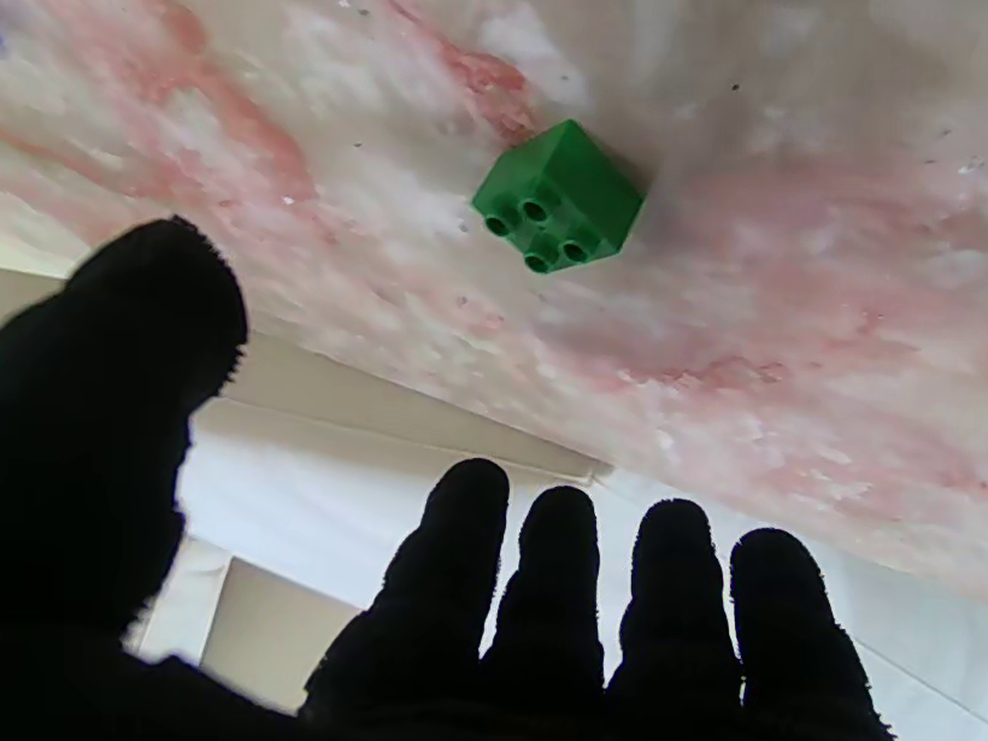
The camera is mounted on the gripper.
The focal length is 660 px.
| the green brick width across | 4 centimetres |
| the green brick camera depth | 18 centimetres |
